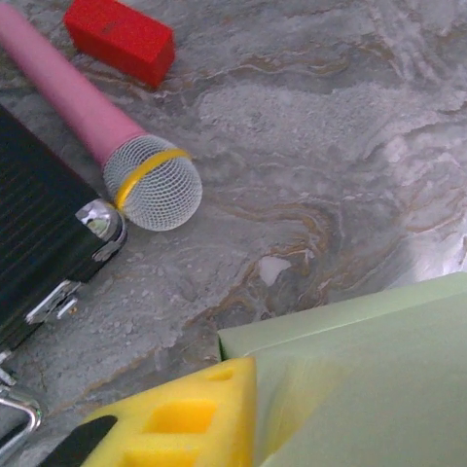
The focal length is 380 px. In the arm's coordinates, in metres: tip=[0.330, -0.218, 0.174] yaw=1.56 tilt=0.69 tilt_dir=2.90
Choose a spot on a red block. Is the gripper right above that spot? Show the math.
Red block: at (129, 41)
Where the gripper would land: (239, 344)
Error right in the picture ~ -0.074 m
Error up in the picture ~ 0.183 m
Picture right, in the arm's axes = (cos(yaw), sin(yaw)) = (cos(1.56), sin(1.56)) = (0.011, 1.000)
Picture up, in the arm's axes = (-sin(yaw), cos(yaw)) = (-1.000, 0.011)
Move = error right * picture right + error up * picture up = -0.074 * (0.011, 1.000) + 0.183 * (-1.000, 0.011) = (-0.184, -0.072) m
Target = tip + move = (0.330, -0.218) + (-0.184, -0.072) = (0.146, -0.290) m
Distance to move = sqrt((-0.184)**2 + (-0.072)**2) = 0.198 m
Lined up (within 0.02 m)? 0.198 >= 0.02, so no
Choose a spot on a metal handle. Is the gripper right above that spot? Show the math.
Metal handle: at (13, 398)
Where the gripper would land: (239, 344)
Error right in the picture ~ -0.117 m
Error up in the picture ~ -0.025 m
Picture right, in the arm's axes = (cos(yaw), sin(yaw)) = (cos(1.56), sin(1.56)) = (0.011, 1.000)
Picture up, in the arm's axes = (-sin(yaw), cos(yaw)) = (-1.000, 0.011)
Move = error right * picture right + error up * picture up = -0.117 * (0.011, 1.000) + (-0.025) * (-1.000, 0.011) = (0.024, -0.117) m
Target = tip + move = (0.330, -0.218) + (0.024, -0.117) = (0.354, -0.335) m
Distance to move = sqrt(0.024**2 + (-0.117)**2) = 0.119 m
Lined up (within 0.02 m)? 0.119 >= 0.02, so no
